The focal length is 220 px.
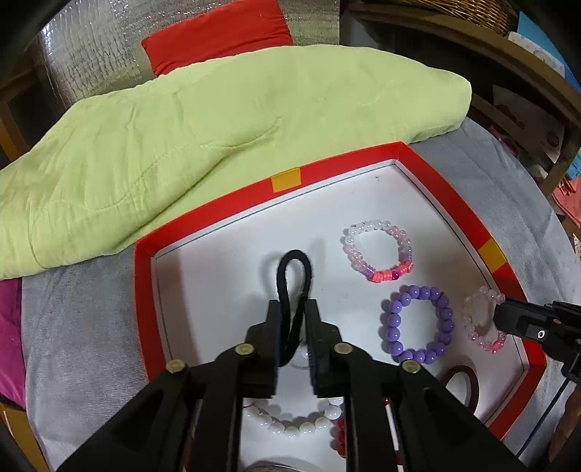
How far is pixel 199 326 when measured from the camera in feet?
0.466

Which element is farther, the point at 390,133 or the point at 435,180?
the point at 390,133

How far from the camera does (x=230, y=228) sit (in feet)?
0.587

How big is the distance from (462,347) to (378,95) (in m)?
0.263

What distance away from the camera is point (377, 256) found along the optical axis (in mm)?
156

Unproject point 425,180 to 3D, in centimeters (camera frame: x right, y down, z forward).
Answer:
(13.0, -6.5, 17.7)

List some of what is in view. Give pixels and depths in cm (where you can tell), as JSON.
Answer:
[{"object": "folded green quilt", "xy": [218, 127], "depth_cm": 17.2}, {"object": "purple bead bracelet", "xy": [417, 323]}, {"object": "red-rimmed white tray", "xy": [218, 203], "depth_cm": 16.7}, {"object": "black hair band", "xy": [290, 261]}, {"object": "dark red band", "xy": [464, 389]}, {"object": "clear-and-coral bracelet", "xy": [377, 251]}]

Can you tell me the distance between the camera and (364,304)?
140 millimetres

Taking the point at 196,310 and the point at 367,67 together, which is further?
the point at 367,67

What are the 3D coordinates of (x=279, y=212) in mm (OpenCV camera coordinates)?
(-9, -30, 182)

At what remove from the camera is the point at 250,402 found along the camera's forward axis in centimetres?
11.4

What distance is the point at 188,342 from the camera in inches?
5.38

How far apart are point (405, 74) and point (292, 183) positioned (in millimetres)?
234

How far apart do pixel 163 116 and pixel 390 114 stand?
0.787 ft

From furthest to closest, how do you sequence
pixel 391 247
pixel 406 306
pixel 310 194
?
1. pixel 310 194
2. pixel 391 247
3. pixel 406 306

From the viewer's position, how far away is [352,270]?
15.3 cm

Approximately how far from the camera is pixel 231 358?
73 mm

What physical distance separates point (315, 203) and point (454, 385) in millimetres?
182
